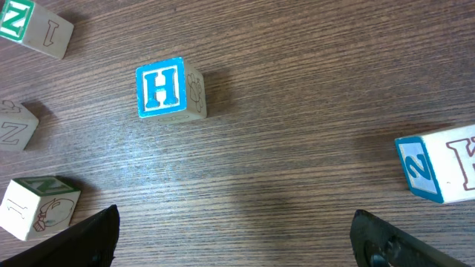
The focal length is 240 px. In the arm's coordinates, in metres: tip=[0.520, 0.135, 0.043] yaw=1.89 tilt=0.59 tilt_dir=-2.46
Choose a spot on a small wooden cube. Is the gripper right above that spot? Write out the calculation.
Small wooden cube: pixel (171, 82)
Where the gripper would land: (254, 200)
Offset right in the picture ≈ -0.042 m
Offset up in the picture ≈ 0.065 m
Picture right, in the arm's axes = (cos(yaw), sin(yaw)) = (cos(1.89), sin(1.89)) = (-0.314, 0.949)
Picture up, in the arm's axes = (-sin(yaw), cos(yaw)) = (-0.949, -0.314)
Move = offset right × picture right + offset up × picture up = -0.042 × (-0.314, 0.949) + 0.065 × (-0.949, -0.314) = (-0.048, -0.060) m
Target = tip + move = (0.520, 0.135) + (-0.048, -0.060) = (0.472, 0.075) m
Distance to move = √((-0.048)² + (-0.060)²) = 0.077 m
Lined up (within 0.02 m)? 0.077 ≥ 0.02, so no
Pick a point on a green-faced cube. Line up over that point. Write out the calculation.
Green-faced cube: pixel (40, 199)
Where the gripper would land: (254, 200)
Offset right in the picture ≈ -0.130 m
Offset up in the picture ≈ -0.002 m
Picture right, in the arm's axes = (cos(yaw), sin(yaw)) = (cos(1.89), sin(1.89)) = (-0.314, 0.949)
Picture up, in the arm's axes = (-sin(yaw), cos(yaw)) = (-0.949, -0.314)
Move = offset right × picture right + offset up × picture up = -0.130 × (-0.314, 0.949) + (-0.002) × (-0.949, -0.314) = (0.043, -0.123) m
Target = tip + move = (0.520, 0.135) + (0.043, -0.123) = (0.563, 0.012) m
Distance to move = √(0.043² + (-0.123)²) = 0.130 m
Already lined up (within 0.02 m)? 0.130 ≥ 0.02, so no
